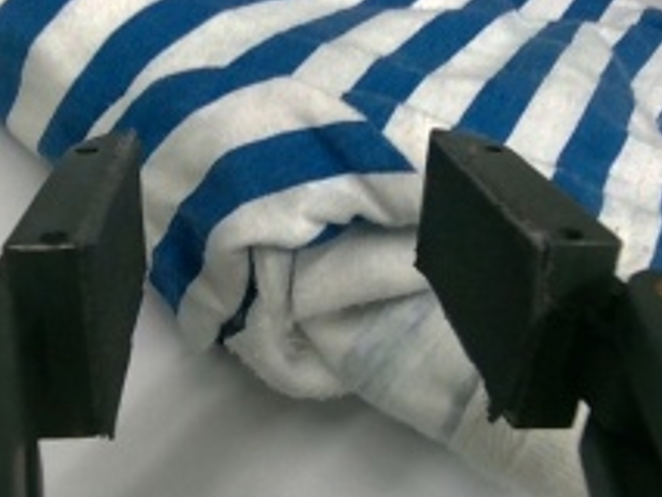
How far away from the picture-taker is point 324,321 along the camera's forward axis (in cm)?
11.5

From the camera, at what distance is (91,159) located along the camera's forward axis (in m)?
0.088

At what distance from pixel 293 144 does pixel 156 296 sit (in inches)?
1.66

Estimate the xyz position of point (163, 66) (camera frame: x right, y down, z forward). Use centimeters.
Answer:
(-3.0, -3.2, 11.7)

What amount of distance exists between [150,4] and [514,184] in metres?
0.076

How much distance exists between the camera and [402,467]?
0.424 feet

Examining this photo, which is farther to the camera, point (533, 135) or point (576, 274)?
point (533, 135)

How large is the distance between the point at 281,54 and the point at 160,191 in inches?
1.43

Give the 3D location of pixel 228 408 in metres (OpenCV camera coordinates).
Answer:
(-0.019, 0.030, 0.124)

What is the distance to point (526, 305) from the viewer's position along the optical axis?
2.92 inches

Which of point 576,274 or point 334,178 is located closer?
point 576,274

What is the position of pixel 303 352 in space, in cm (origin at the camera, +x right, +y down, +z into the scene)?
(-0.5, 1.8, 11.9)

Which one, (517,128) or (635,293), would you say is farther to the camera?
(517,128)

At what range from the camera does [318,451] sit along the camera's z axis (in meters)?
0.126

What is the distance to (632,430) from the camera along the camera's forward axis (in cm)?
7.0

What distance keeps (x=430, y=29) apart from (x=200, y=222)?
0.068 meters

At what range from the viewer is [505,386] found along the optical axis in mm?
80

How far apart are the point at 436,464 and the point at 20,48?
11.0 cm

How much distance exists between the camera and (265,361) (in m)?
0.117

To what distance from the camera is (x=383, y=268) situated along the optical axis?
10.6cm

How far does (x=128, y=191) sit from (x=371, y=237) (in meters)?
0.039
